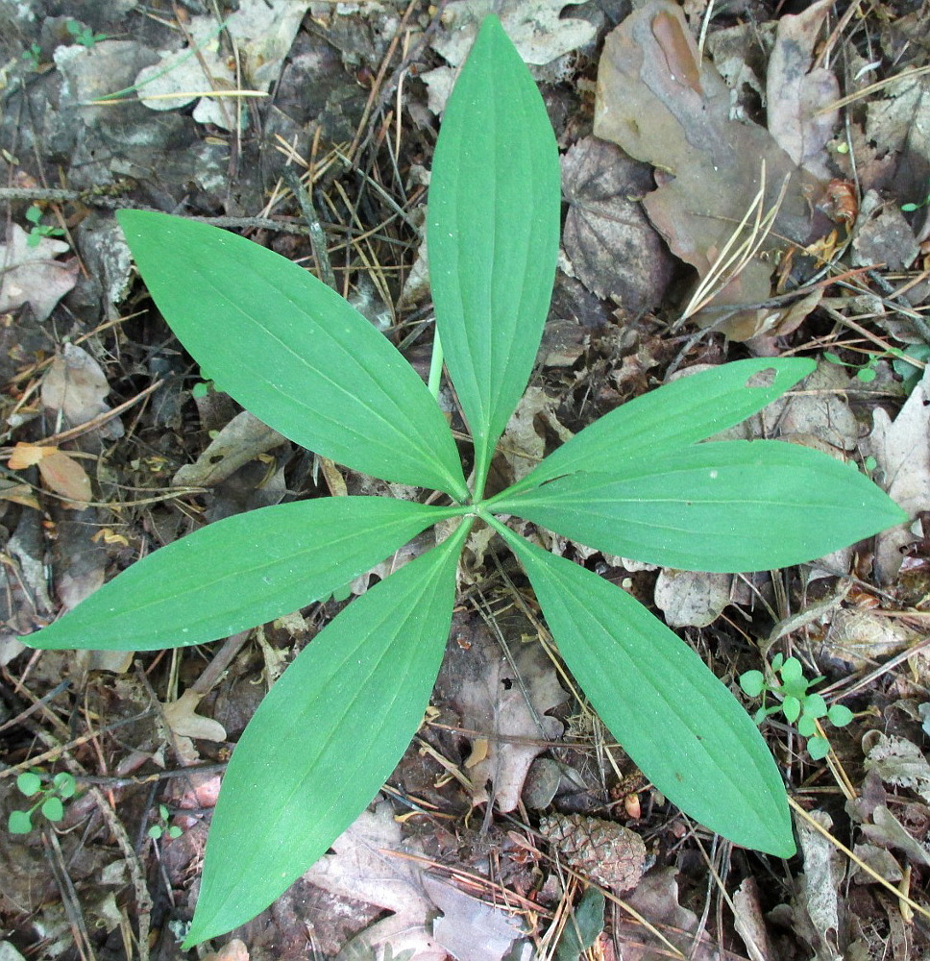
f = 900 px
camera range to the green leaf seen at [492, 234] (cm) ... 28.0
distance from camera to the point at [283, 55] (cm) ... 35.3
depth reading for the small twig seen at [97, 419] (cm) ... 34.4
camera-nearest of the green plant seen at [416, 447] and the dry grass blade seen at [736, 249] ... green plant
